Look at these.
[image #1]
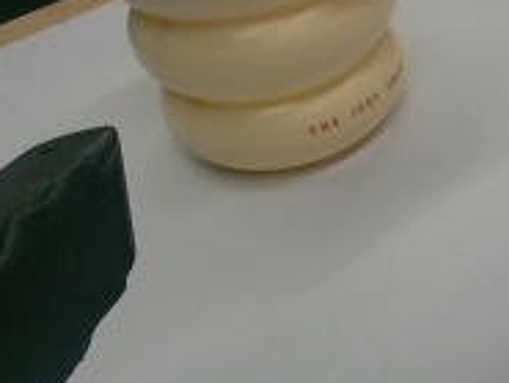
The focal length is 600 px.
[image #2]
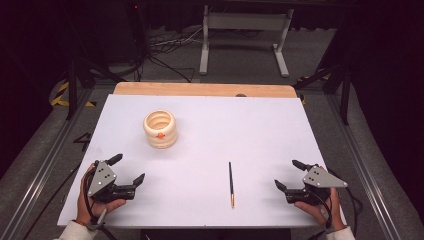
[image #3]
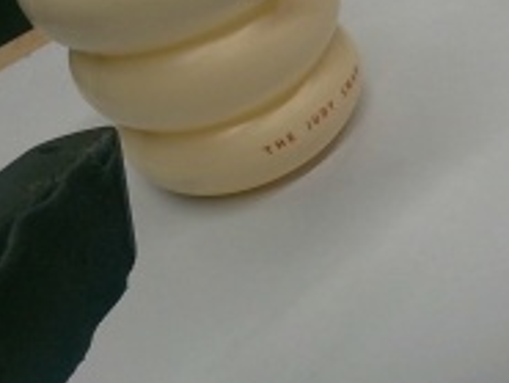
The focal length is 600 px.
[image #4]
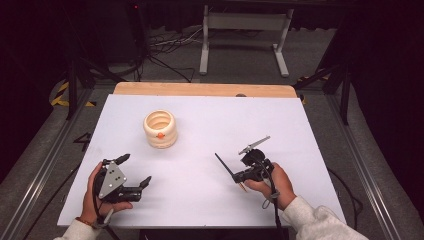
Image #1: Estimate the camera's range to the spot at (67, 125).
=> Looks like 30.7 centimeters.
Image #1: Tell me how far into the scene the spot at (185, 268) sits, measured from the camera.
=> Around 20.9 centimeters.
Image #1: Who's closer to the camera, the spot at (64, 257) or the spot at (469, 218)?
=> Going with the spot at (64, 257).
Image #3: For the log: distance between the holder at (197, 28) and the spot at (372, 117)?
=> It's about 8.5 centimeters.
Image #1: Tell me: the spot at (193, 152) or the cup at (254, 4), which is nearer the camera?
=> Looks like the cup at (254, 4).
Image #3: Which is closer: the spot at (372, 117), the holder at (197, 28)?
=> Going with the holder at (197, 28).
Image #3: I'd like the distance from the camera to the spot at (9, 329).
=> The depth is 7.3 centimeters.
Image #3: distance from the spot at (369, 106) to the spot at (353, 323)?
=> About 10.4 centimeters apart.
